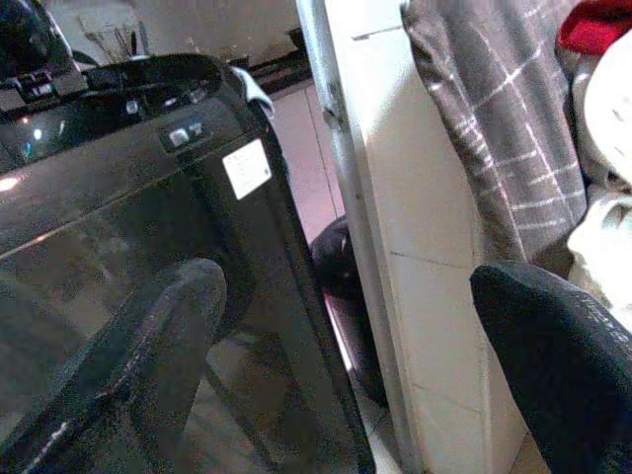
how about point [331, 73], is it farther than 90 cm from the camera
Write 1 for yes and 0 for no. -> 0
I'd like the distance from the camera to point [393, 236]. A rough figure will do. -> approximately 55 cm
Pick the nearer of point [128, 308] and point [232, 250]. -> point [128, 308]
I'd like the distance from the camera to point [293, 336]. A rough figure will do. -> approximately 54 cm
